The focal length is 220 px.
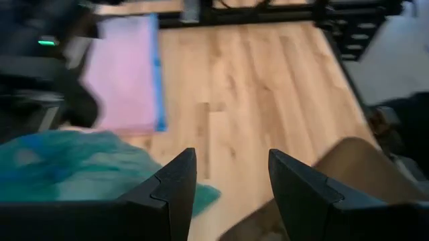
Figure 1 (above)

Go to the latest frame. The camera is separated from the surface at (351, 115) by 505 mm.
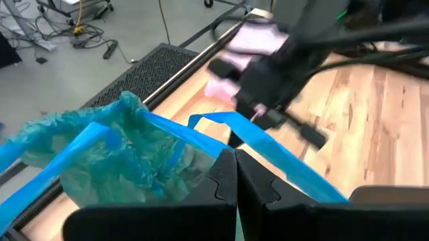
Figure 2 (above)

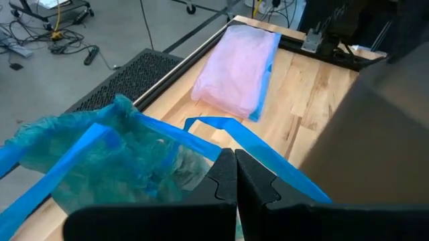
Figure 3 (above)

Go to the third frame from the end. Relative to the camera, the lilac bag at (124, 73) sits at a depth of 567 mm.
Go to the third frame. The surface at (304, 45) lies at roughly 776 mm from the camera.
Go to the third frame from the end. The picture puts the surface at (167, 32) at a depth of 698 mm.
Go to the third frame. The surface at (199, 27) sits 2506 mm from the camera.
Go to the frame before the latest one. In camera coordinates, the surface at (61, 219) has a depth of 364 mm.
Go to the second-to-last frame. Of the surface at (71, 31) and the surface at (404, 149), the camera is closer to the surface at (404, 149).
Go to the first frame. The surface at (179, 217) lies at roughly 72 mm from the camera.
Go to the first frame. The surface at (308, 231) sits 71 mm from the camera.
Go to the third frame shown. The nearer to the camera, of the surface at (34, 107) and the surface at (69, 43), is the surface at (34, 107).
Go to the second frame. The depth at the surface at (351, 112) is 549 mm.
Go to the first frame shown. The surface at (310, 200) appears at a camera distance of 69 mm.
